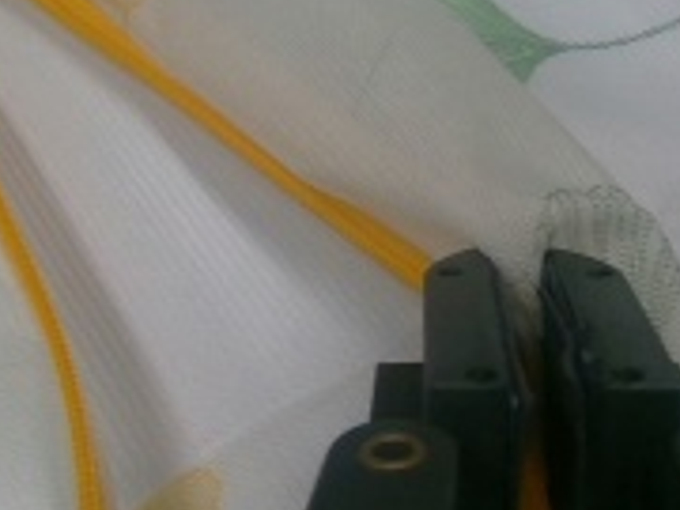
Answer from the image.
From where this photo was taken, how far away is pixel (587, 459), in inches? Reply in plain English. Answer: Seen from the camera, pixel (587, 459) lies at a depth of 3 in.
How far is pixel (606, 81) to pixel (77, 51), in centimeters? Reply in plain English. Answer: Measured point to point, pixel (606, 81) and pixel (77, 51) are 9 cm apart.
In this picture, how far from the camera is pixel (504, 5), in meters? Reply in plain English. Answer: Pixel (504, 5) is at a depth of 0.16 m.
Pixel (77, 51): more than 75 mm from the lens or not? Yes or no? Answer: Yes.
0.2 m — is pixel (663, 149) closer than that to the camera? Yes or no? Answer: Yes.
